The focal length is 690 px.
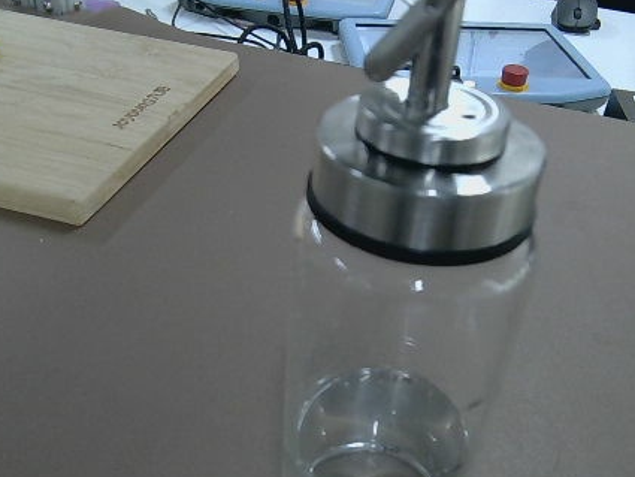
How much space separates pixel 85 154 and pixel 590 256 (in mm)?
308

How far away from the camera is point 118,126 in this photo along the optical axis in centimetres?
45.7

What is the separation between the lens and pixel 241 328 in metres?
0.34

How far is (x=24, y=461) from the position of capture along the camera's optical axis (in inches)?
10.51

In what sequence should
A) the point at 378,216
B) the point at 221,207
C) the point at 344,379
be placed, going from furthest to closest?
the point at 221,207
the point at 344,379
the point at 378,216

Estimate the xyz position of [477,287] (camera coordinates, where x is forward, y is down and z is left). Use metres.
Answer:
(0.145, 0.010, -0.034)

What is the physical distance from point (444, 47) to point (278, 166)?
1.077ft

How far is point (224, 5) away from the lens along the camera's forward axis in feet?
3.16

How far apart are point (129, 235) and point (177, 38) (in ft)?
0.93

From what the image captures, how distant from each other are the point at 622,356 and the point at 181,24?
78.2 centimetres

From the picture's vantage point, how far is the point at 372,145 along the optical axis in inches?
5.65

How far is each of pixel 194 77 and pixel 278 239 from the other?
0.630 feet

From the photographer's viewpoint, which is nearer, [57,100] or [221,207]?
[221,207]

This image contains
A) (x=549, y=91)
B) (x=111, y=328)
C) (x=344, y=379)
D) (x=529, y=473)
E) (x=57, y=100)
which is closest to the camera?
(x=344, y=379)

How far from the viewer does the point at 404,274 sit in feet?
0.47

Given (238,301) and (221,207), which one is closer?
(238,301)

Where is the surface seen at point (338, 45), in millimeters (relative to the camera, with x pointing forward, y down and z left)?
(925, -253, -28)

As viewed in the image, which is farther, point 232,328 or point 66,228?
point 66,228

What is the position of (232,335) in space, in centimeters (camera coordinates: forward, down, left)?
(33.0, 4.7, 4.1)

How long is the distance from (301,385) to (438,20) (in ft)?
0.31

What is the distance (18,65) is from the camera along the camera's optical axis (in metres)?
0.52

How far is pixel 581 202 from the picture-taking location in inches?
17.83

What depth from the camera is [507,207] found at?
0.14 m
